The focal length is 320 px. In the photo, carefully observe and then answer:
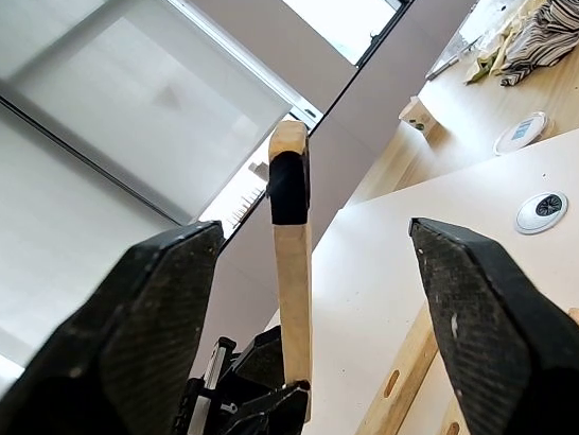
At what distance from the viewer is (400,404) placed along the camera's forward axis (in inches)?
12.82

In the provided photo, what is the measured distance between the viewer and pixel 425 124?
2.784 ft

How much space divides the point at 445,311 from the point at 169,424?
0.070 meters

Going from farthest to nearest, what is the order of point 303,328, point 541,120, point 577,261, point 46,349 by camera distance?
point 541,120
point 577,261
point 303,328
point 46,349

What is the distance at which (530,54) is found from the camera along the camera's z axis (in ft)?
1.811

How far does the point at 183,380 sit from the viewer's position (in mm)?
81

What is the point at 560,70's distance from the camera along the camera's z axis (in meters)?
0.498

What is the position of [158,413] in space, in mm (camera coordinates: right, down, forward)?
(-28, 42, 71)

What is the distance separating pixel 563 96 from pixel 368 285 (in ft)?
1.371

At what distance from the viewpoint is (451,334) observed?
0.074 m

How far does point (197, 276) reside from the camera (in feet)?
0.288

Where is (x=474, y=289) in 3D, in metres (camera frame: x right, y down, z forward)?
(0.037, 0.014, 0.063)

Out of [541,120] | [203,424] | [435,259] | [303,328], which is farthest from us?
[541,120]

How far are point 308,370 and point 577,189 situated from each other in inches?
13.90

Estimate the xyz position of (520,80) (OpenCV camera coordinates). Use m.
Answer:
(0.447, -0.267, 0.595)

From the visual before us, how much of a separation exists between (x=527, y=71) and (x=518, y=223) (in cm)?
41.3

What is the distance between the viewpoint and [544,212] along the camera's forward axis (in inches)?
12.95

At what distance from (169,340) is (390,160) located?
0.989 meters

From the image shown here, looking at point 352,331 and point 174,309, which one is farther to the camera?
point 352,331

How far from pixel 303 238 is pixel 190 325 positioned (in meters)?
0.037

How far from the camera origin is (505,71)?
24.50 inches

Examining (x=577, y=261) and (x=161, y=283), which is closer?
(x=161, y=283)
